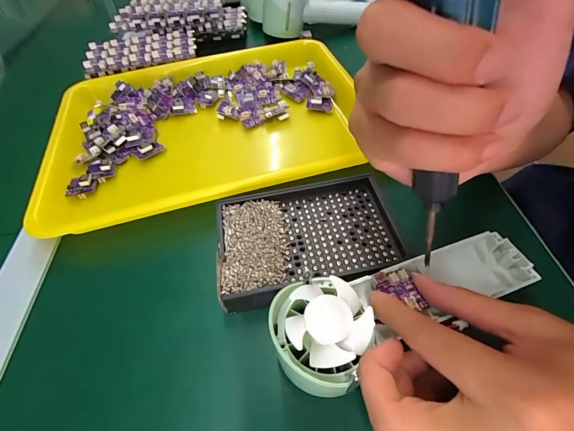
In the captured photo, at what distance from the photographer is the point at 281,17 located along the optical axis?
0.450 metres

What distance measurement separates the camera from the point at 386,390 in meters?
0.144

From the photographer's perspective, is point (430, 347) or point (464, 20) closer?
point (464, 20)

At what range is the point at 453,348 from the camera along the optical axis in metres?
0.140

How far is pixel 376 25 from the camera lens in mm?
108

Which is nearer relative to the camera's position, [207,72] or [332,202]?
[332,202]

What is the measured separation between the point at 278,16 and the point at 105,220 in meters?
0.376

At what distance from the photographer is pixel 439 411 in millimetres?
132

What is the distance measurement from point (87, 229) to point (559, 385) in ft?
1.004

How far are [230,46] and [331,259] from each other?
42.0cm

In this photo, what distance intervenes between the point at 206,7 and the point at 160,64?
0.371ft

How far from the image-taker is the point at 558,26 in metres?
0.120

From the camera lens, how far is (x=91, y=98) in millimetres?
386

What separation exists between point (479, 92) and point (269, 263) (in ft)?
0.535

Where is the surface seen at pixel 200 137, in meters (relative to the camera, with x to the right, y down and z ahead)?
(-0.100, -0.090, 0.355)

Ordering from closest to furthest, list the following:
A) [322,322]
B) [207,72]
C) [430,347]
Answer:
[430,347] → [322,322] → [207,72]

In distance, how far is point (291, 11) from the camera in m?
0.448

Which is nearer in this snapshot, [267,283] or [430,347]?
[430,347]

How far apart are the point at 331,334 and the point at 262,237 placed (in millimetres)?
97

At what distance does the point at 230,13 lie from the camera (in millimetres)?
481

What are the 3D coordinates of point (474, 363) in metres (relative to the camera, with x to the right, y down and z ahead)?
(0.079, 0.063, 0.131)

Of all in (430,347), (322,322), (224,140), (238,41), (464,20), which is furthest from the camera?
(238,41)

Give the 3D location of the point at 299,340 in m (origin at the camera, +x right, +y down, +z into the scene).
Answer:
(0.007, 0.066, 0.164)
